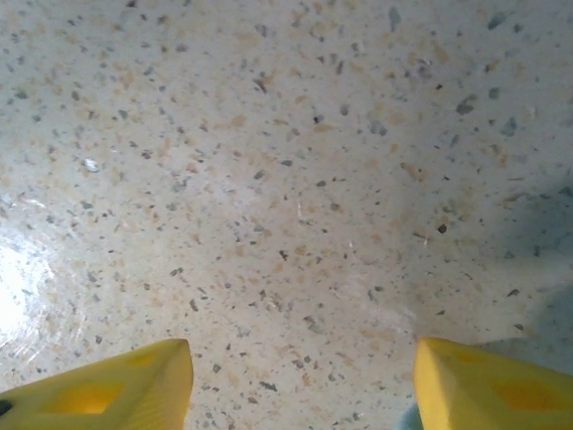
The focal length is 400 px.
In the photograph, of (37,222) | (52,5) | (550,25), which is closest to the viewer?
(550,25)

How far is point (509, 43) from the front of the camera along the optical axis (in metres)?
0.075

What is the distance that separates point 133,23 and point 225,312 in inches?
3.25

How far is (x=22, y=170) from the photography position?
0.422 ft

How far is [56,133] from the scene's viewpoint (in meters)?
0.119

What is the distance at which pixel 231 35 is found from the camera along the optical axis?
93 mm

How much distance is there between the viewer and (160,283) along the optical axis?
12.3cm

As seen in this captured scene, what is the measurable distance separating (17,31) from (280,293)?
105mm

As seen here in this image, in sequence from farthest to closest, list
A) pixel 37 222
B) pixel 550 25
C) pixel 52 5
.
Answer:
pixel 37 222 > pixel 52 5 > pixel 550 25

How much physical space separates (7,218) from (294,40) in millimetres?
117

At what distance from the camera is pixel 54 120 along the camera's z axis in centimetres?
11.8

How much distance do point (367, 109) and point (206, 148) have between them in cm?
4.3

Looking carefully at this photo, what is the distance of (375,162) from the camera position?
0.297 ft

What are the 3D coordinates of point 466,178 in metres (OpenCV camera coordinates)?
(0.039, -0.008, 0.085)

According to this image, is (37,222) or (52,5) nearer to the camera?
(52,5)

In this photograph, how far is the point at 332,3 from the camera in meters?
0.083

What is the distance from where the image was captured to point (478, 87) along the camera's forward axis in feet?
0.259

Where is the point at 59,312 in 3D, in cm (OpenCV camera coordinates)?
(-8.2, 3.5, 14.4)

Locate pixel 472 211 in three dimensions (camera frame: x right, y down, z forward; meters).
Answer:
(0.042, -0.001, 0.087)

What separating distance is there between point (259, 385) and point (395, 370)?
0.141 ft

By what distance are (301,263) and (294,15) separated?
0.060 metres

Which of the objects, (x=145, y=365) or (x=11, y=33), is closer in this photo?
(x=145, y=365)

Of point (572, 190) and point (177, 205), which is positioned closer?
point (572, 190)
